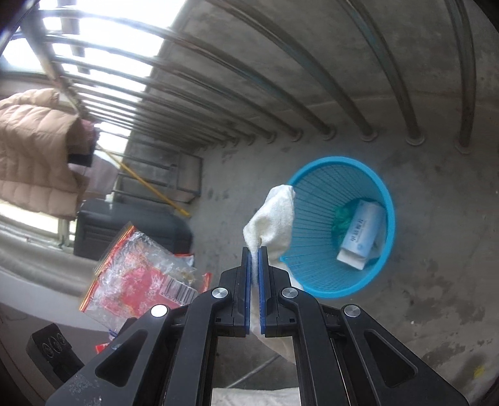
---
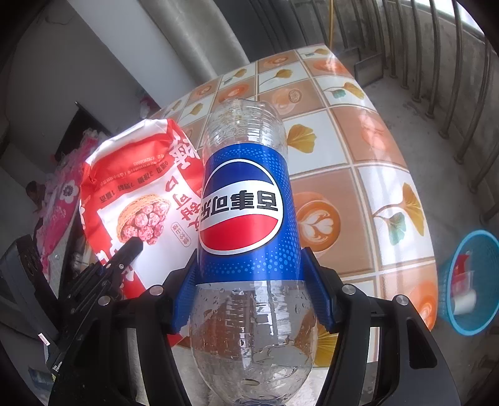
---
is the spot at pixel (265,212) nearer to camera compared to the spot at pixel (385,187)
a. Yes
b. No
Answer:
a.
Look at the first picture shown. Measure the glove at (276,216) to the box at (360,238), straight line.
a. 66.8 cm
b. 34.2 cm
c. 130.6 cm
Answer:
b.
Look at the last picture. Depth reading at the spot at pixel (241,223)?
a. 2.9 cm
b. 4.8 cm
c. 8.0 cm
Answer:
c.
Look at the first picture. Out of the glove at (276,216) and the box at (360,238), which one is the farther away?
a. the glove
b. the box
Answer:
b.
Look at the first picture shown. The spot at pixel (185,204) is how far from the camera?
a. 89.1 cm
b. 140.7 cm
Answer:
b.
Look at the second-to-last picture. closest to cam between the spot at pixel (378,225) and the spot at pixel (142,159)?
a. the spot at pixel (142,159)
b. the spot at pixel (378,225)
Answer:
b.
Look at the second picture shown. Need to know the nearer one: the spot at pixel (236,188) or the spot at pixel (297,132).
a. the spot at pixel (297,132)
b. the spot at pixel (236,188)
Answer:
b.
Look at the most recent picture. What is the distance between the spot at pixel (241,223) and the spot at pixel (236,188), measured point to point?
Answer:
1.7 cm
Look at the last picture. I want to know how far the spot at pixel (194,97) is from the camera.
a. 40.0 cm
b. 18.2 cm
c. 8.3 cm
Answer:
a.
